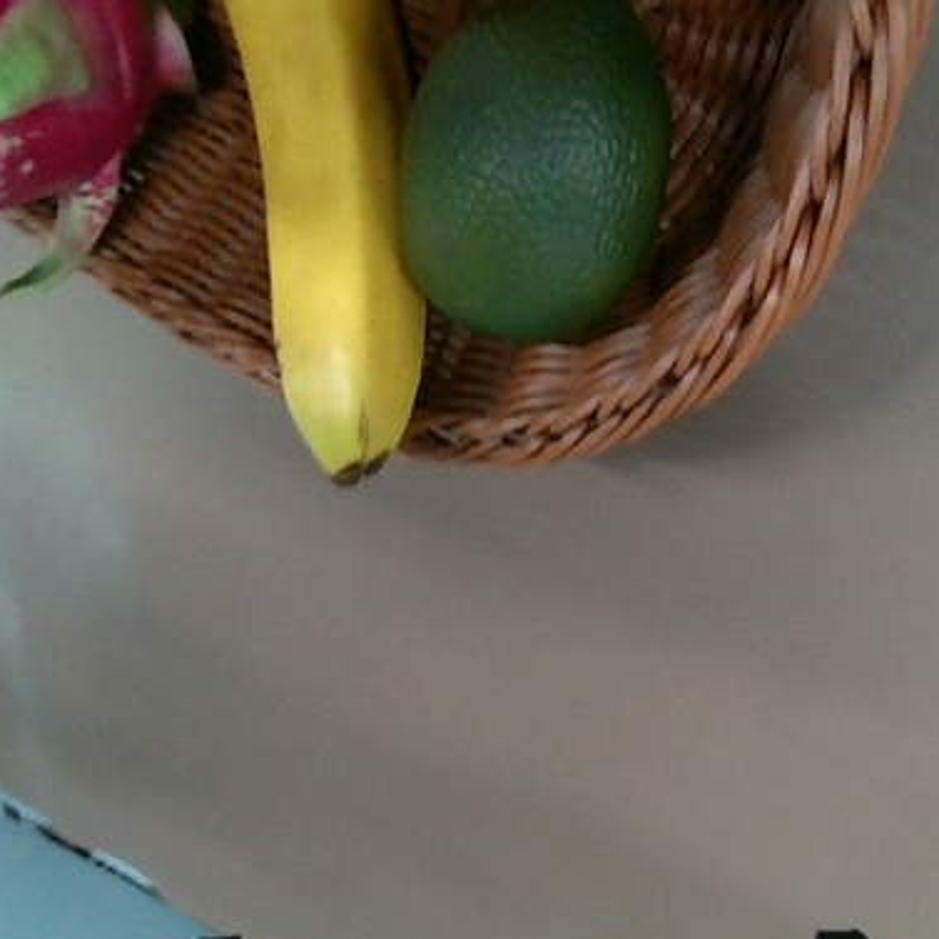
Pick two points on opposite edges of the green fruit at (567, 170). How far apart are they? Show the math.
True span ≈ 6.2 cm
Edges: (402, 170), (666, 170)
Span in pixels = 666 - 402 = 264 px
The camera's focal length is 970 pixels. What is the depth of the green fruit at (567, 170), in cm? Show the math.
Depth = focal length · true span / span in pixels = 970 · 6.2 / 264 = 22.8 cm
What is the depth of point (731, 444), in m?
0.31
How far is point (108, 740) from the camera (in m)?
0.59
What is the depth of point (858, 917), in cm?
41.0
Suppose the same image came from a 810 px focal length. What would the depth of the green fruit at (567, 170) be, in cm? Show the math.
Depth = focal length · true span / span in pixels = 810 · 6.2 / 264 = 19.0 cm
